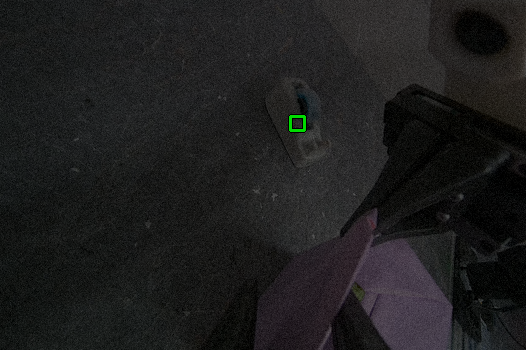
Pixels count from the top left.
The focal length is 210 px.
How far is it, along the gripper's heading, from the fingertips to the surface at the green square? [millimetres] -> 226mm
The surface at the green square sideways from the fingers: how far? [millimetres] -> 7mm to the right
